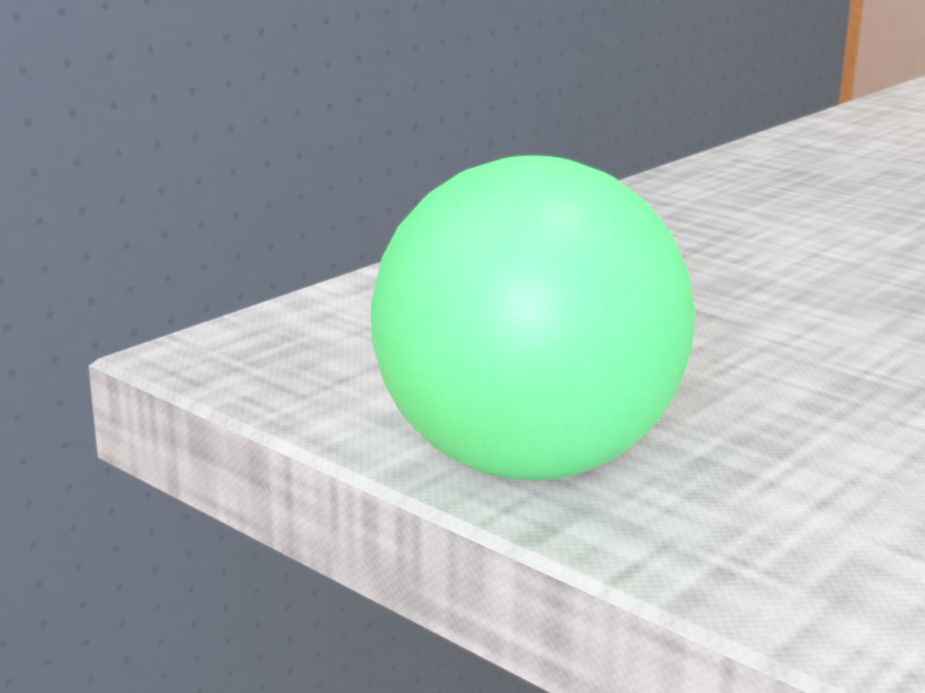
1. How far is the spot at pixel (583, 450) located from the ball @ (533, 318)? A rough figure will do.
31 mm
2. Depth to the ball @ (533, 318), please. A rough figure will do.
253 mm
3. Which lies at the greater depth: the spot at pixel (342, 249) or the spot at pixel (578, 159)?
The spot at pixel (578, 159)
4. depth of the spot at pixel (382, 393) relative to the spot at pixel (753, 691), how much more
A rough figure will do.
96 mm
5. Which has the larger depth value, the spot at pixel (371, 16) or the spot at pixel (485, 501)?
The spot at pixel (371, 16)
